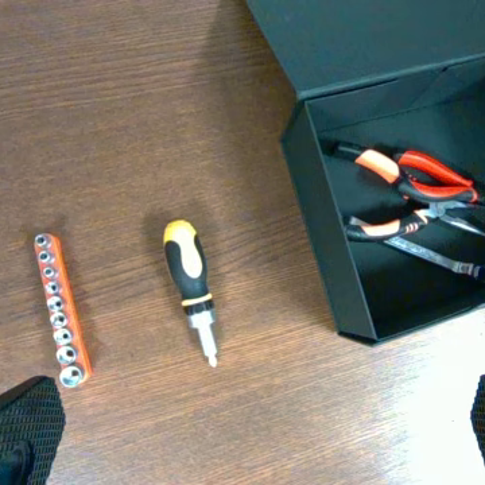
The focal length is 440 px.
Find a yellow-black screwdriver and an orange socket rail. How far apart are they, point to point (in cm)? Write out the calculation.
Yellow-black screwdriver: at (183, 251), depth ≈ 33.9 cm
Orange socket rail: at (73, 357), depth ≈ 32.8 cm
Offset in the image plane ≈ 11.5 cm
Depth offset = 33.9 − 32.8 = 1.1 cm
Straight-line distance = √(offset in the image plane² + depth offset²) = √(11.5² + 1.1²) = 11.6 cm
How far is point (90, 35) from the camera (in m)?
0.379
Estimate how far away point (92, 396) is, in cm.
34.6
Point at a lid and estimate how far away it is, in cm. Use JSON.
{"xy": [348, 45], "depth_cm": 33.9}
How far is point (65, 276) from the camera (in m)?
0.345
